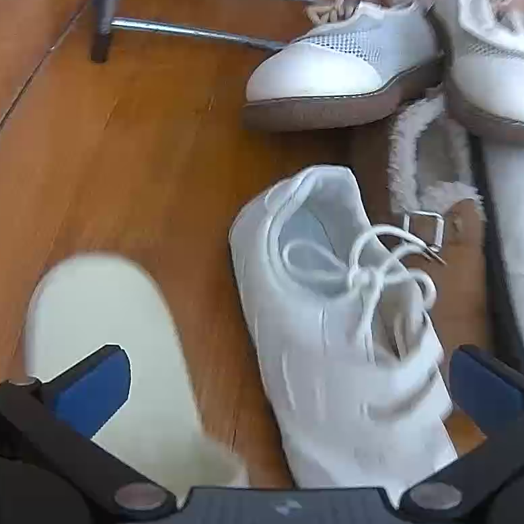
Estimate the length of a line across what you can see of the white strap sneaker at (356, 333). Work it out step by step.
Real size ≈ 9.7 cm
Edge pixels: (257, 354), (428, 318)
Apparent size = √((428 - 257)² + (354 - 318)²) = 175 px
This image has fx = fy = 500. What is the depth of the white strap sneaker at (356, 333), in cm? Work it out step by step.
Distance = focal length · real size / apparent size = 500 · 9.7 / 175 = 27.7 cm
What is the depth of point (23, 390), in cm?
8.5
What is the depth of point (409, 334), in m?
0.261
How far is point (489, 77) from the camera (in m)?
0.330
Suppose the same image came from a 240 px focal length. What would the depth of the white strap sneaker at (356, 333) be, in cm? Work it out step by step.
Distance = focal length · real size / apparent size = 240 · 9.7 / 175 = 13.3 cm
